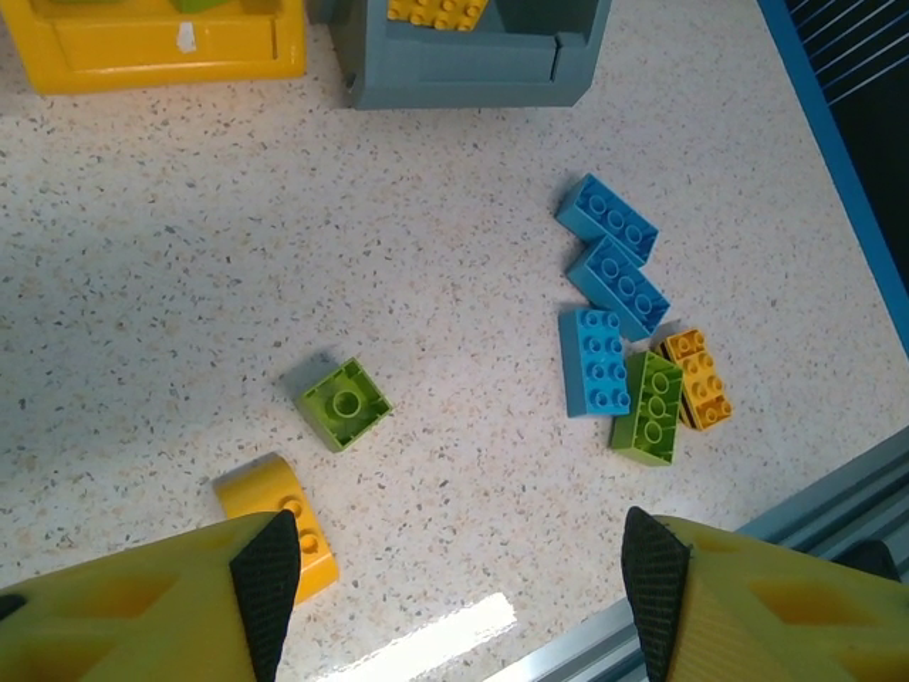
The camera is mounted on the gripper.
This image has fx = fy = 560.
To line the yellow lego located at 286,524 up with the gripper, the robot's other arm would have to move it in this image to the right.
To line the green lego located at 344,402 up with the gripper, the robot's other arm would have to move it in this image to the right.
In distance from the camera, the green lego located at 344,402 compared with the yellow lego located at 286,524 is farther.
